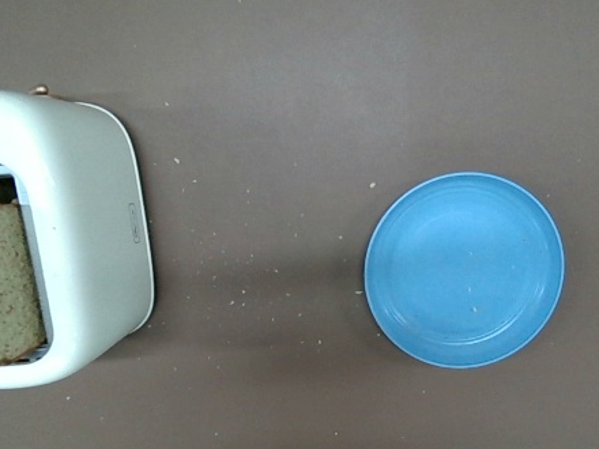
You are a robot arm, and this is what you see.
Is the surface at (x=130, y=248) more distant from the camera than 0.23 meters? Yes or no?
Yes
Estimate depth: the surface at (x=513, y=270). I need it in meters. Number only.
0.523
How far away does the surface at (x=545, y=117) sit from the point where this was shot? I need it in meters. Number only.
0.510
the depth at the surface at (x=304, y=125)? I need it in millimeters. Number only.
529
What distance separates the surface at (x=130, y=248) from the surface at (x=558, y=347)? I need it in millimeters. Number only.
446
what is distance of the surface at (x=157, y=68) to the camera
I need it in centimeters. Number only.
53.2
